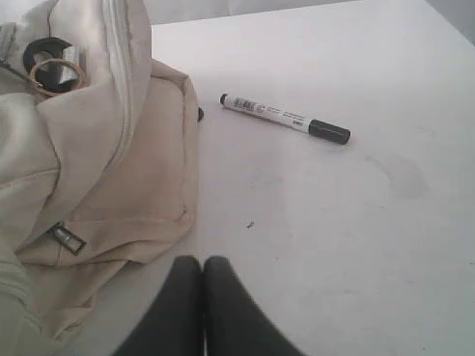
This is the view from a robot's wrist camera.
| lateral gap from the fingertips to the marker | 88 mm right |
| forward gap from the fingertips along the tool axis to the marker | 331 mm |
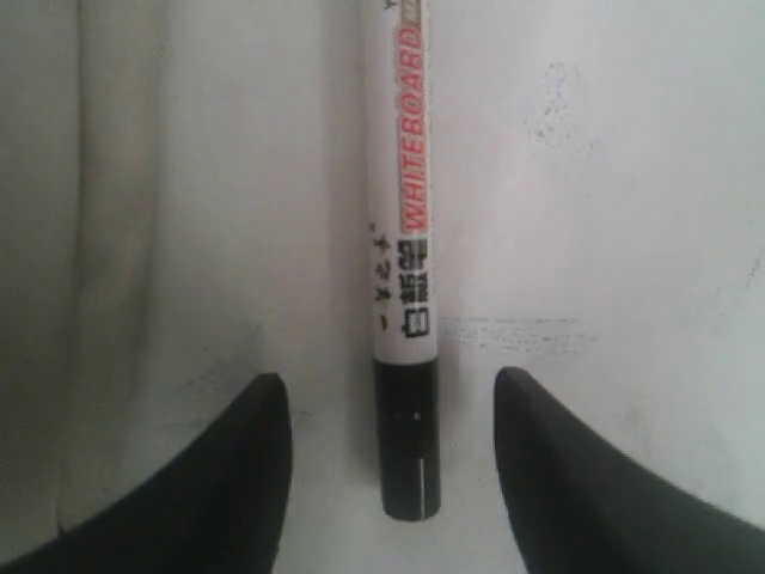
| lateral gap from the fingertips to the white marker at column 404, row 239 | 4 mm right |
| forward gap from the fingertips along the tool axis to the white marker at column 404, row 239 | 14 mm |
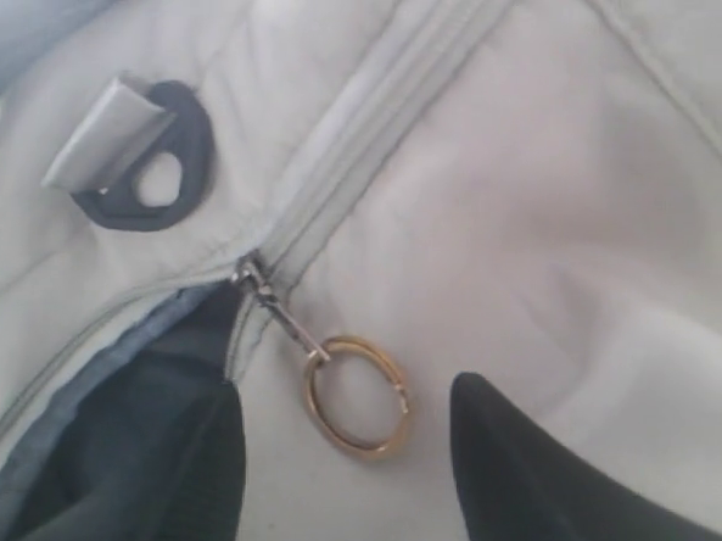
| lateral gap from the fingertips to the black clip | 49 mm left |
| forward gap from the fingertips along the tool axis to the black clip | 60 mm |
